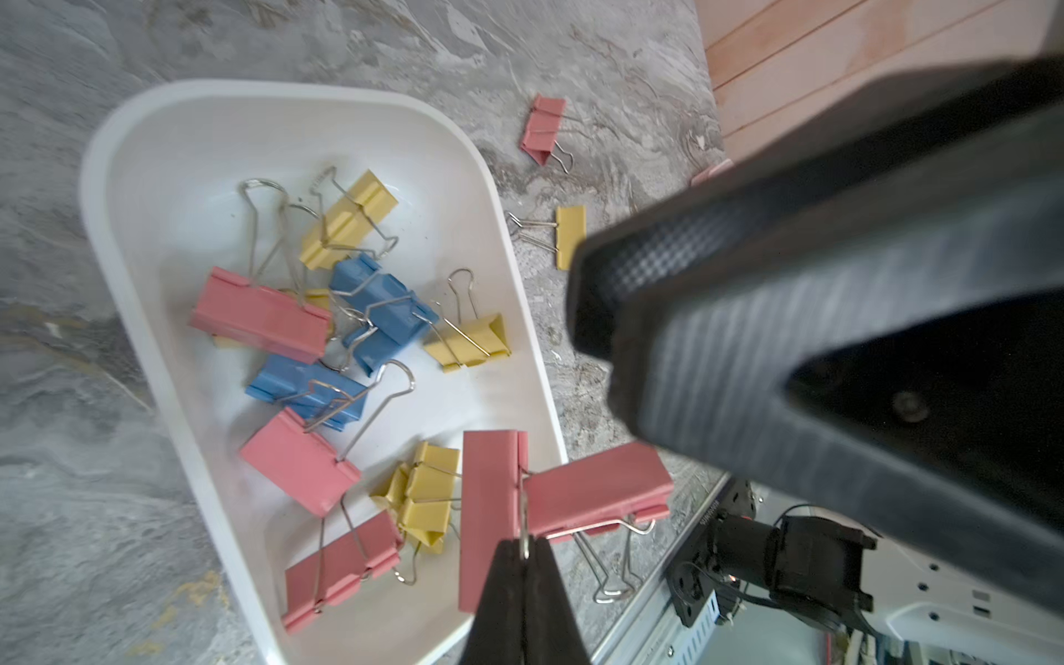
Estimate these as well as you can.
A graduated filter darkens the photo progressively toward its top edge. Which of the blue clip at (x=286, y=377) or the yellow clip at (x=374, y=201) gets darkened more? the yellow clip
With pixel rows counted downward from the top edge, which has the larger row number, the marble at (x=112, y=578) or the pink clip at (x=252, y=315)? the marble
After a quarter turn clockwise of the image, which of the pink clip at (x=252, y=315) or the yellow clip at (x=374, y=201) lies closer to the left edge? the pink clip
If you cut the photo in half but wanted to keep the marble at (x=112, y=578), which half would you throw away, right or left? right
After a top-bottom mirror of this image, would the blue clip at (x=286, y=377) sit in the left or right half? left
Suppose the marble at (x=112, y=578) stays put and the yellow clip at (x=374, y=201) is blown away from it. Would the yellow clip at (x=374, y=201) drift to the right in the photo? yes
